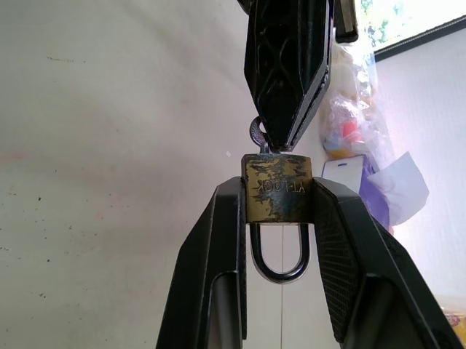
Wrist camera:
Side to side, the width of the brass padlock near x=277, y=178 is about 21 millimetres.
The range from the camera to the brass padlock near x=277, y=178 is 95 millimetres.
